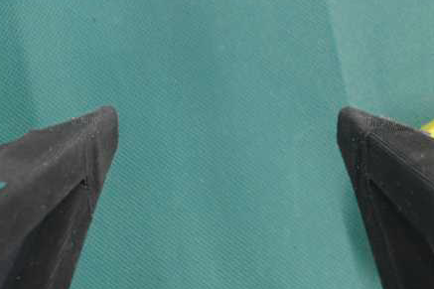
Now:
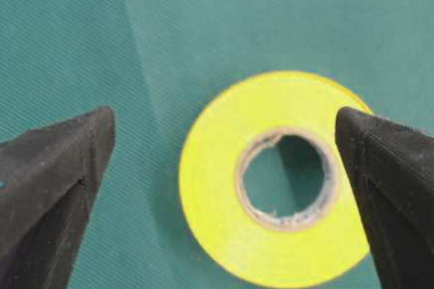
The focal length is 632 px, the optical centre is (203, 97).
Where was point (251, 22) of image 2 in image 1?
out of view
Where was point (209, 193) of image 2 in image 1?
hidden
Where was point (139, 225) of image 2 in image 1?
[337, 249]
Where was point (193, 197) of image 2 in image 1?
hidden
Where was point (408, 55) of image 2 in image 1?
out of view
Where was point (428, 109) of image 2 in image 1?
out of view
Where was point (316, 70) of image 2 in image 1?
out of view
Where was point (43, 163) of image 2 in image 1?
on the gripper
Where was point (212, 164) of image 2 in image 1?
hidden
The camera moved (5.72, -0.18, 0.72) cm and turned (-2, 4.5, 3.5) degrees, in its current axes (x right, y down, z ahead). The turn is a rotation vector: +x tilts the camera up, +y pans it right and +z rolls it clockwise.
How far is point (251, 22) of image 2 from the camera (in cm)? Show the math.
Match in image 1: out of view, so can't triangulate
Estimated depth ~ 23.6 cm
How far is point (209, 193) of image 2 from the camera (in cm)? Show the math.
Match in image 1: hidden, so can't triangulate
Estimated depth ~ 21.5 cm
